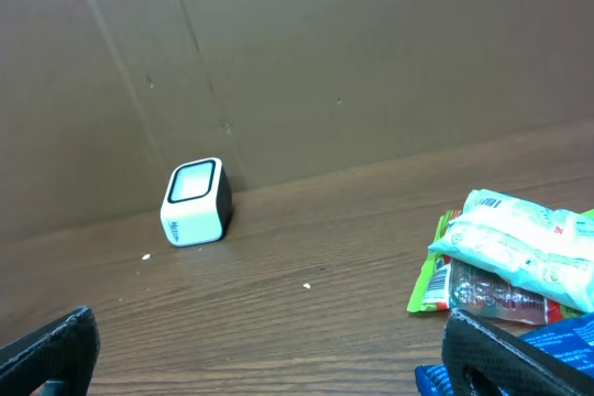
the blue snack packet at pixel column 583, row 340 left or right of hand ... right
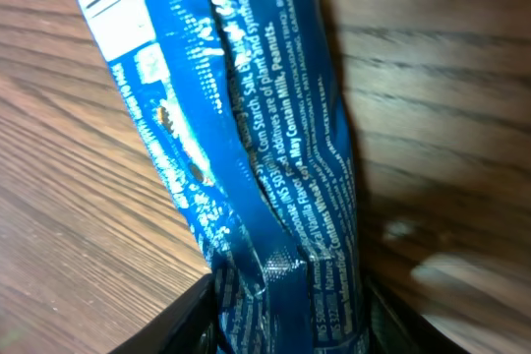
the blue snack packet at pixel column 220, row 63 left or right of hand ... left
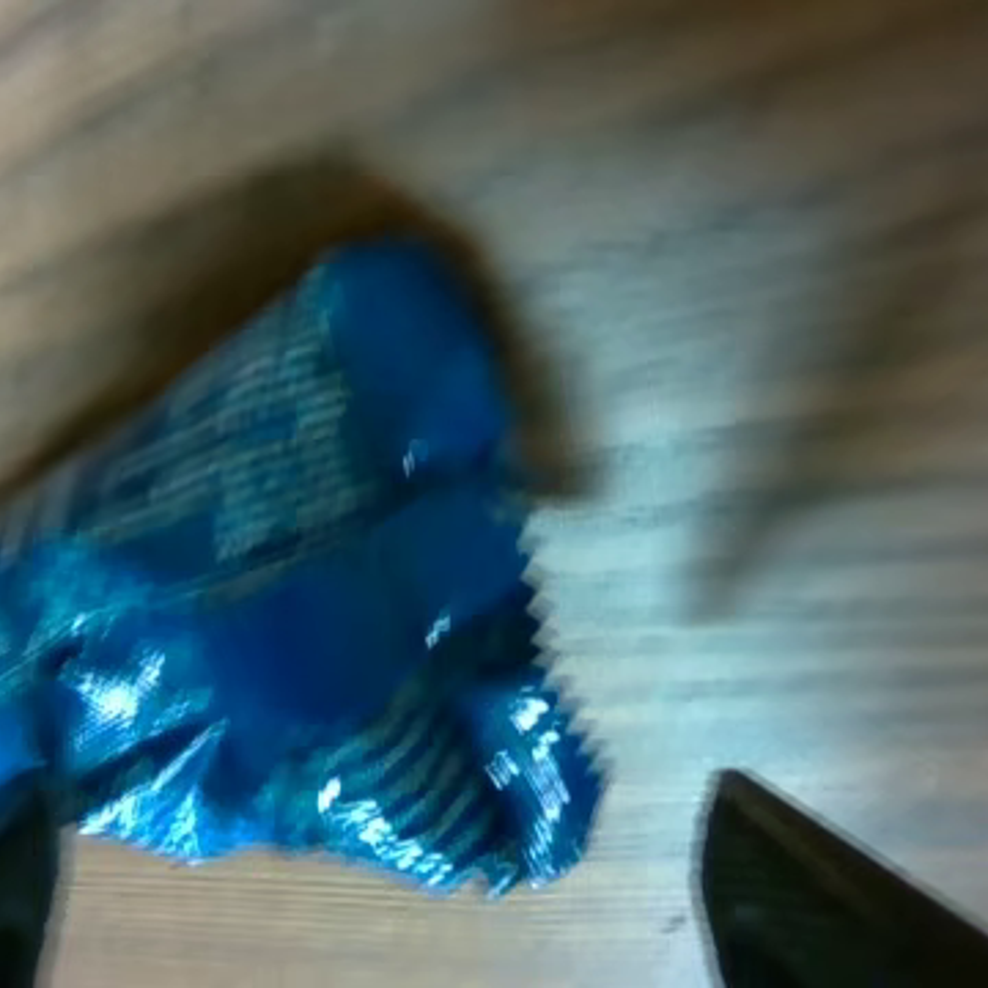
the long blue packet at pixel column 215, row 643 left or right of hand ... left
